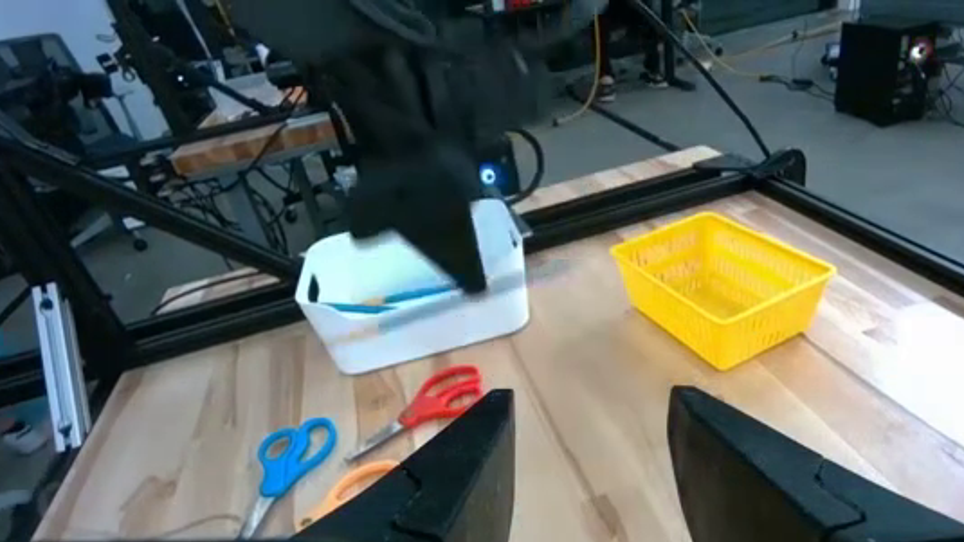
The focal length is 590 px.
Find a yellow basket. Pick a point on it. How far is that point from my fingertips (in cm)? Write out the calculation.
Where the fingertips would meet: at (605, 419), depth ≈ 10.9 cm
Yellow basket: at (721, 285), depth ≈ 54.0 cm
Forward = object depth - fingertip depth = 54.0 - 10.9 = 43.1 cm
Right of the fingertips ≈ 14.9 cm
Down from the fingertips ≈ -5.0 cm
Straight-line distance = sqrt(forward^2 + right^2 + down^2) = sqrt(43.1^2 + 14.9^2 + (-5.0)^2) = 45.9 cm
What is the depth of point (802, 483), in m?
0.071
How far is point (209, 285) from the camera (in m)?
0.721
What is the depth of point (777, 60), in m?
4.321
